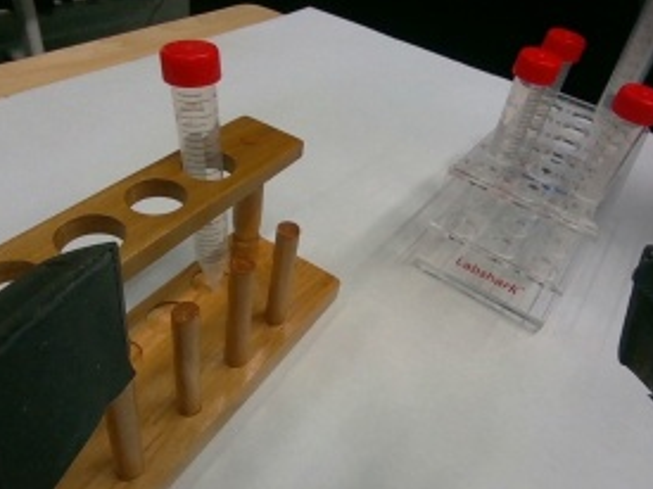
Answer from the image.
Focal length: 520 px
Between the wooden rack at (179, 238) and point (96, 300), the one that comes first in depth is point (96, 300).
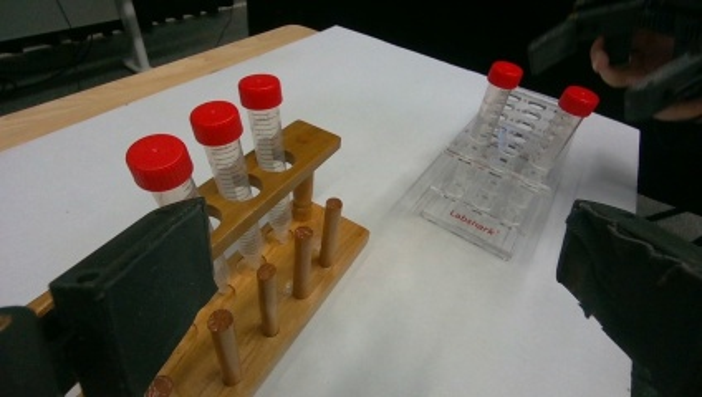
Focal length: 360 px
Between the wooden rack at (274, 248) and point (459, 35), the one that comes first in depth is the wooden rack at (274, 248).
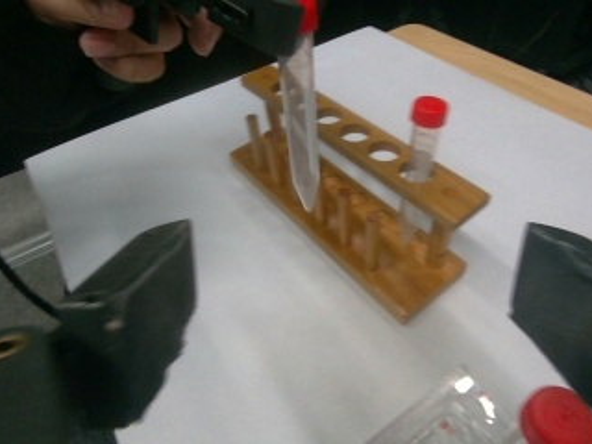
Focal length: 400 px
Between point (467, 102) and point (448, 322), the one that comes first in depth is point (448, 322).
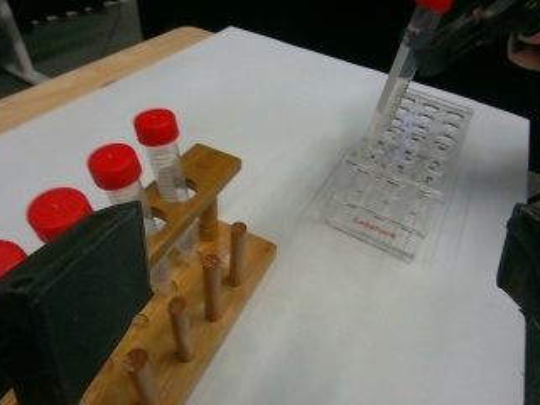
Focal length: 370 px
Between the lifted tube at (399, 76) and point (4, 262), the one that comes first in depth is point (4, 262).
